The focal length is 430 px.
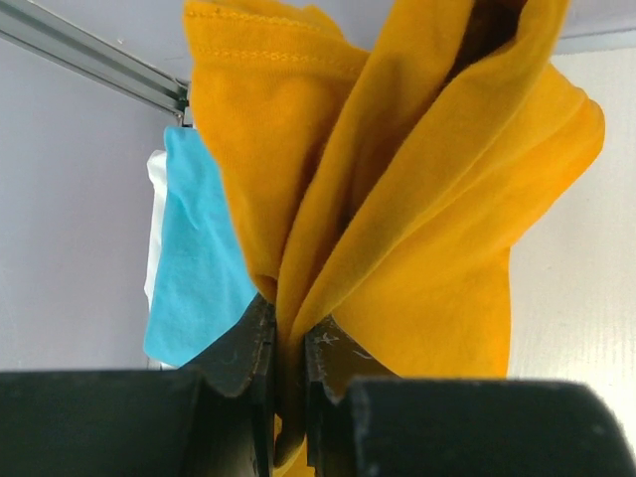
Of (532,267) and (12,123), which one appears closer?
(532,267)

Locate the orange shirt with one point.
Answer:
(429, 199)

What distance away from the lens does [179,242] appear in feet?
1.163

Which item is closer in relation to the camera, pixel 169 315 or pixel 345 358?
pixel 345 358

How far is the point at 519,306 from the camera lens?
0.315 metres

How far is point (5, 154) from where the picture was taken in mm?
358

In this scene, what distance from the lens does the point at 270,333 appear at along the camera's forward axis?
100 millimetres

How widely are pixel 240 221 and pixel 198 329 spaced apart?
0.802 ft

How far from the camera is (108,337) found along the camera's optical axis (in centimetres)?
47.2

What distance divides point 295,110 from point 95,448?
0.103m

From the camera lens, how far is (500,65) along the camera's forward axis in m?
0.117

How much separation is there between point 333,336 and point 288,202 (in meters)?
0.040

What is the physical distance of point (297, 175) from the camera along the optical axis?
0.119 meters

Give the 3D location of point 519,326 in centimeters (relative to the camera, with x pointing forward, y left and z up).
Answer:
(31.4, -14.5, -6.4)

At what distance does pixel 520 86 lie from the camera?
0.389 feet

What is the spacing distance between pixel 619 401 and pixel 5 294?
1.607 feet

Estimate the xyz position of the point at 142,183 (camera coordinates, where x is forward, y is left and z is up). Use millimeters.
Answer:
(497, 209, 66)

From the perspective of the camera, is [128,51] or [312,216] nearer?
[312,216]
